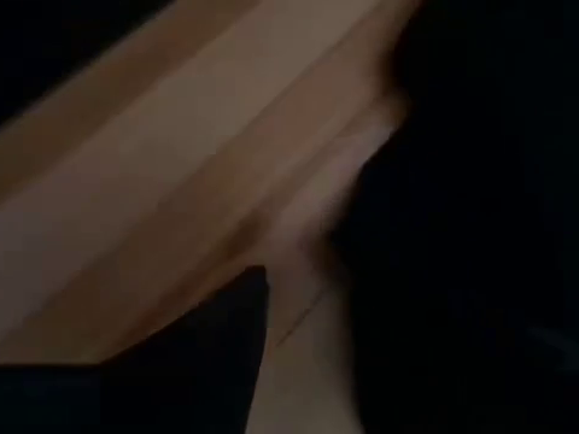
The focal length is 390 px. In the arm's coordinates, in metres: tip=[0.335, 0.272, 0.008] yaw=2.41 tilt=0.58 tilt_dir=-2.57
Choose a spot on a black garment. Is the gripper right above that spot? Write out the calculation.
Black garment: at (518, 234)
Going straight down, the gripper lands at: (351, 289)
Gap right in the picture ≈ 0.051 m
Gap up in the picture ≈ 0.016 m
Picture right, in the arm's axes = (cos(yaw), sin(yaw)) = (cos(2.41), sin(2.41)) = (-0.744, 0.668)
Picture up, in the arm's axes = (-sin(yaw), cos(yaw)) = (-0.668, -0.744)
Move = gap right × picture right + gap up × picture up = 0.051 × (-0.744, 0.668) + 0.016 × (-0.668, -0.744) = (-0.049, 0.022) m
Goal = tip + move = (0.335, 0.272) + (-0.049, 0.022) = (0.286, 0.294) m
Distance to move = √((-0.049)² + 0.022²) = 0.054 m
Lined up (within 0.02 m)? 0.054 ≥ 0.02, so no
